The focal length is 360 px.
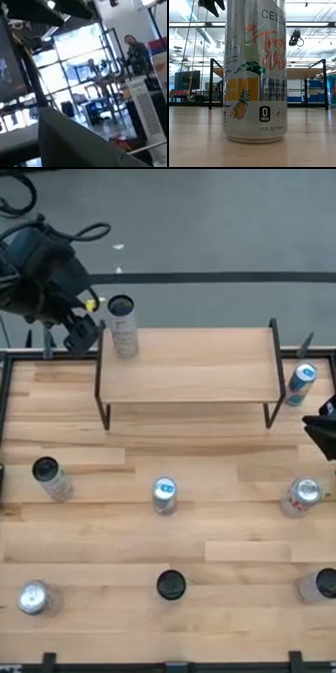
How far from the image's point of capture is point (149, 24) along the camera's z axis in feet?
17.672

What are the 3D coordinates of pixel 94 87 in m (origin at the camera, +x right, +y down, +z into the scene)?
(0.122, 0.056, 5.164)

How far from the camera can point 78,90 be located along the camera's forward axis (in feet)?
16.702

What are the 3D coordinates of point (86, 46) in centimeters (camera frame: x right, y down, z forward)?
(2.6, -51.2, 522.1)

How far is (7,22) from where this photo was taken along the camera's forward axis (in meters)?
1.229

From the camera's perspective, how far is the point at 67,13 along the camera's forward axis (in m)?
0.571

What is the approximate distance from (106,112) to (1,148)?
399.1 centimetres

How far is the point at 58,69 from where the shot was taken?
5066mm

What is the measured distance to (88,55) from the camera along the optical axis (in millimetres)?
5206

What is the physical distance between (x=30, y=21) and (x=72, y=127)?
1.436ft

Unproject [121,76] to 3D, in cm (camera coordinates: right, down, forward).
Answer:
(47.0, -9.7, 522.5)

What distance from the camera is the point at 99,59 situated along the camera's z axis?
5.232 m

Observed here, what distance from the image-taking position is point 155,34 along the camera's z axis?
537.2 centimetres

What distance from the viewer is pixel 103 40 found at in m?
5.237
